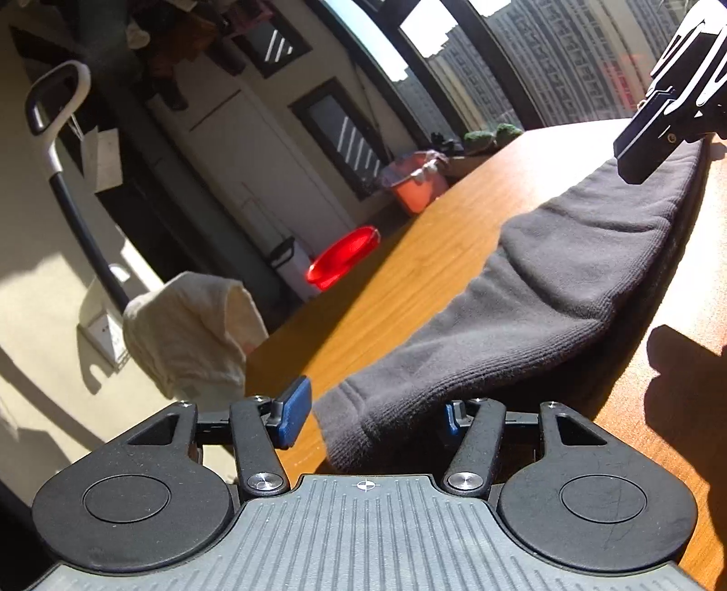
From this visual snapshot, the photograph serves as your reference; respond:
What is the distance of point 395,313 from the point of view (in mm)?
300

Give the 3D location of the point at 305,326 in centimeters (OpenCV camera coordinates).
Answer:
(-7.2, 3.2, 40.3)

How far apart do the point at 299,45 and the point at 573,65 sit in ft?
6.855

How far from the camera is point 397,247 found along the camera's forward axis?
42.5 centimetres

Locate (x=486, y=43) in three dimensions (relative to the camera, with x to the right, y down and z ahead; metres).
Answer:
(0.509, -1.070, 1.048)

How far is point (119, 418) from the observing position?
1.472 ft

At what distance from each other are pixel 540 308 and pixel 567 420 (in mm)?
81

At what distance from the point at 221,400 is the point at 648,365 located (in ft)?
1.628

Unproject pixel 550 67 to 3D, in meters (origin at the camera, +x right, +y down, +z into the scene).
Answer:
(0.723, -0.903, 0.939)

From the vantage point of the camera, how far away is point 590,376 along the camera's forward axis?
0.134 metres

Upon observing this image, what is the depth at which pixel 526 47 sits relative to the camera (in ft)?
3.112

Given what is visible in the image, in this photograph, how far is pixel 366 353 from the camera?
28.0cm

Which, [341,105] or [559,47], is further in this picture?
[341,105]

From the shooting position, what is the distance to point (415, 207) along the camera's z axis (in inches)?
83.16

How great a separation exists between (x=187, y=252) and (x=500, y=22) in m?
1.796

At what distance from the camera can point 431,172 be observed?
1955 mm

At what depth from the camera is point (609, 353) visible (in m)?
0.134

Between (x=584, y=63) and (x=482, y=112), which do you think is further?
(x=482, y=112)

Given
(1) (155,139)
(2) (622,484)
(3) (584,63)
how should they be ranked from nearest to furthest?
(2) (622,484) < (3) (584,63) < (1) (155,139)

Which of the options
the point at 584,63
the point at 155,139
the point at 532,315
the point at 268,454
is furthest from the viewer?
the point at 155,139

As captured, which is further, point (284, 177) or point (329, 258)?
point (284, 177)

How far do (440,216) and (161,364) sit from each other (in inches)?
16.52

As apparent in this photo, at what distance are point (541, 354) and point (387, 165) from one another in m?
2.637
